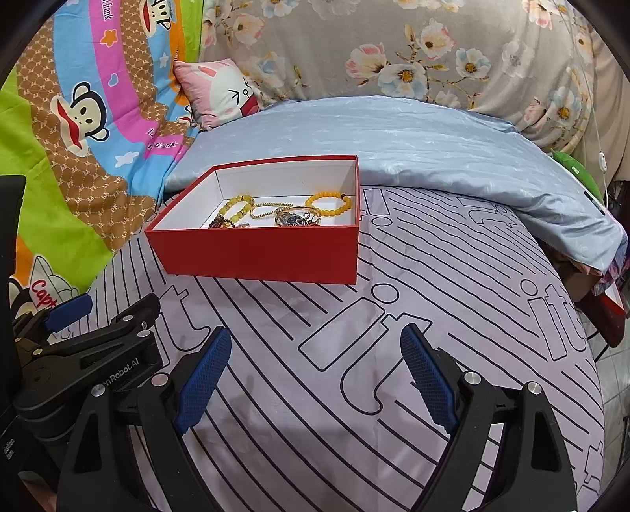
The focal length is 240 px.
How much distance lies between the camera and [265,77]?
872mm

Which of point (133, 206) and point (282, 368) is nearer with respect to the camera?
point (282, 368)

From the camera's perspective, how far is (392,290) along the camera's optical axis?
0.22 m

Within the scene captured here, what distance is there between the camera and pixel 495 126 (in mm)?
729

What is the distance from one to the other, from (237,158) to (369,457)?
502 mm

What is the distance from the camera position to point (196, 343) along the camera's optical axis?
0.19 meters

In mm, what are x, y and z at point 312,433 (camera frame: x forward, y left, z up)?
(138, 2, -115)

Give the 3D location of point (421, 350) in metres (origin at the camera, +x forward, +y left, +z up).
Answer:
(0.090, -0.043, -0.035)

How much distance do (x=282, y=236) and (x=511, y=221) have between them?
1.175 feet

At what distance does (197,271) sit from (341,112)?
0.76m

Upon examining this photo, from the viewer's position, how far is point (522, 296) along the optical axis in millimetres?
190

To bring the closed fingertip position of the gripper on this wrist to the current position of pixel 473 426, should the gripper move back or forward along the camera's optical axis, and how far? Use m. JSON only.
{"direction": "back", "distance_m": 0.082}

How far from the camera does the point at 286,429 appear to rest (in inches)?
5.55

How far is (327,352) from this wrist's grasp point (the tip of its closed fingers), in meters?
0.06

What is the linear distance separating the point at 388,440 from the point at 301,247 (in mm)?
165

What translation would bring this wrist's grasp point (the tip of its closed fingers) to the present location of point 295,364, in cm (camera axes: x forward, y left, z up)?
(4.8, 1.7, -4.0)

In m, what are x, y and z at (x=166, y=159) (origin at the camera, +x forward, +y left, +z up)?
(0.458, 0.354, 0.250)

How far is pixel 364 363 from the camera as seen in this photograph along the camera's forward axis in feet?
0.57

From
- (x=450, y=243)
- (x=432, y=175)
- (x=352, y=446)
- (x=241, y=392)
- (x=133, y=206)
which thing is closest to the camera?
(x=352, y=446)

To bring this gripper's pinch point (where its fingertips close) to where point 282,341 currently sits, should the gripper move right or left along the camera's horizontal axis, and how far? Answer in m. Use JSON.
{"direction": "left", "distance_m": 0.029}

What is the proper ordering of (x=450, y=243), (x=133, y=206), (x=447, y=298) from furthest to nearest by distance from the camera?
(x=133, y=206)
(x=450, y=243)
(x=447, y=298)

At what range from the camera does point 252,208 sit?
0.35 meters

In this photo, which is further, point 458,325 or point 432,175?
point 432,175

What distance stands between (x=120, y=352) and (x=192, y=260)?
175 mm

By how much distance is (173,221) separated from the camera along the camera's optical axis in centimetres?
27.0

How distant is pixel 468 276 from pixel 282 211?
25.0 centimetres

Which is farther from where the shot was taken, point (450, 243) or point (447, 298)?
point (450, 243)
